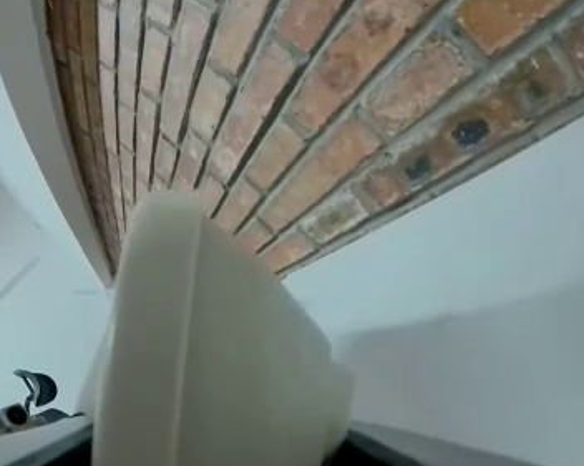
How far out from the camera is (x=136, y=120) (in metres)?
0.408

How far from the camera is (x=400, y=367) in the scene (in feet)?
0.656

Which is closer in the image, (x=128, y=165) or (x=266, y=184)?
(x=266, y=184)

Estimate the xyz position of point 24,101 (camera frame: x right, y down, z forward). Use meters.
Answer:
(-0.520, -0.329, 0.325)

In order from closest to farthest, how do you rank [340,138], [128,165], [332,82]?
1. [332,82]
2. [340,138]
3. [128,165]

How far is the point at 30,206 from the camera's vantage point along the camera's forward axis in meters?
1.083

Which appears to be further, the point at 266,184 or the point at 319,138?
the point at 266,184

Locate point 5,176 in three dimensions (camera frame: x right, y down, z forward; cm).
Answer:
(-185.4, -54.3, 102.1)

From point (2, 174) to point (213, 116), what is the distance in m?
2.149

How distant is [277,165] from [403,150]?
0.155 m

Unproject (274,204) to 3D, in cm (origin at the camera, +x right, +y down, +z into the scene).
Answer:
(-2.6, -4.3, 39.2)

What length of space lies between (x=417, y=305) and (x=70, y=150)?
0.883 metres

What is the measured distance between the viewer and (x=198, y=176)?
0.435m

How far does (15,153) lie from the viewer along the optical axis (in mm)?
503

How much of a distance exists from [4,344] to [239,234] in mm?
2264

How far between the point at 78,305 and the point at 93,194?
137.4 cm

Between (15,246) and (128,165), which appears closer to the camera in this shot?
(128,165)

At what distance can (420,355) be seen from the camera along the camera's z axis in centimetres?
19.3

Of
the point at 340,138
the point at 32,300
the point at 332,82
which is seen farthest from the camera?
the point at 32,300

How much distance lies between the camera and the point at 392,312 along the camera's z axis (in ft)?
0.783

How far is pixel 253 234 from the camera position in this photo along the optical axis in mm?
462

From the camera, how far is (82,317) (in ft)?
4.678

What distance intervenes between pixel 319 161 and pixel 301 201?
68 mm
